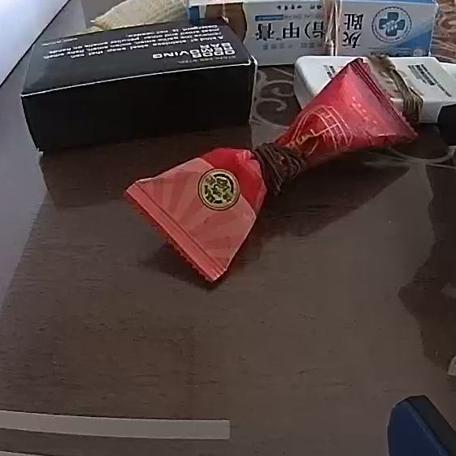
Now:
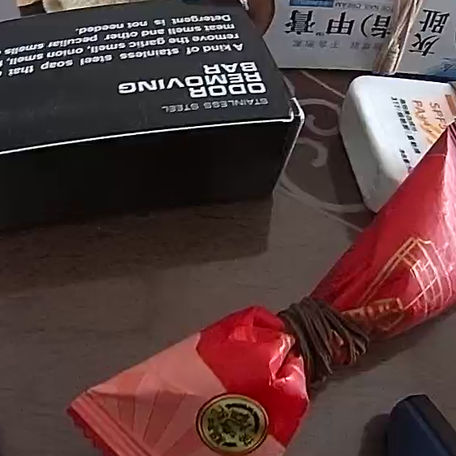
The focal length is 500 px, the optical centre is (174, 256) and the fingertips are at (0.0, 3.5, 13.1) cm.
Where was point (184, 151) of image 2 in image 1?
[190, 88]
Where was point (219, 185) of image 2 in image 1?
[213, 116]
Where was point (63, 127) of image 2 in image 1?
[122, 72]
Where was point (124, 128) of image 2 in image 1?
[155, 70]
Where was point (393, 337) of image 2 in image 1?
[318, 165]
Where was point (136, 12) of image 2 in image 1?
[161, 27]
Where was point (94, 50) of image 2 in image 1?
[137, 43]
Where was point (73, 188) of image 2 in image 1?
[126, 113]
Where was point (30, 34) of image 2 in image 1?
[99, 38]
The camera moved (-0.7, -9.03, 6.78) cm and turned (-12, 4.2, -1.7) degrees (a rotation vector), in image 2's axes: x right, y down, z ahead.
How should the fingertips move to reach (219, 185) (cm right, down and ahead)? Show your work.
Match in image 1: (213, 116)
Lens distortion: small
With the camera's turn undone = (213, 116) rotated by (12, -4.2, 1.7) degrees = (184, -4)
Parallax in y = -4 - 185 = -189 px
Pixels from centre = -4 - 256 = -260 px
Depth = (focal length · move down - pixels from centre · move ahead) / parallax = (500 · (-9.03) - (-260) · 6.78) / (-189) = (-4515 - (-1762.8)) / (-189) = -2752.2 / (-189) = 14.6 cm
Right of the camera = (x - centre x) · depth / focal length = (219 - 174) · 14.6 / 500 = 1.3 cm
Down from the camera = (y - centre y) · depth / focal length = (185 - 256) · 14.6 / 500 = -2.1 cm
Offset = (right, down, depth) - fingertips = (1.3, -2.1, 14.6) - (0.0, 3.5, 13.1) = (1.3, -5.6, 1.5) cm
Between the fingers? no
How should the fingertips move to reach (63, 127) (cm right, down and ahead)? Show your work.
Match in image 1: (122, 72)
Lens distortion: significant, but it mostly cancels in the depth
With the camera's turn undone = (122, 72) rotated by (12, -4.2, 1.7) degrees = (84, -64)
Parallax in y = -64 - 127 = -191 px
Pixels from centre = -64 - 256 = -320 px
Depth = (focal length · move down - pixels from centre · move ahead) / parallax = (500 · (-9.03) - (-320) · 6.78) / (-191) = (-4515 - (-2169.6)) / (-191) = -2345.4 / (-191) = 12.3 cm
Right of the camera = (x - centre x) · depth / focal length = (63 - 174) · 12.3 / 500 = -2.7 cm
Down from the camera = (y - centre y) · depth / focal length = (127 - 256) · 12.3 / 500 = -3.2 cm
Offset = (right, down, depth) - fingertips = (-2.7, -3.2, 12.3) - (0.0, 3.5, 13.1) = (-2.7, -6.7, -0.8) cm
Between the fingers? no
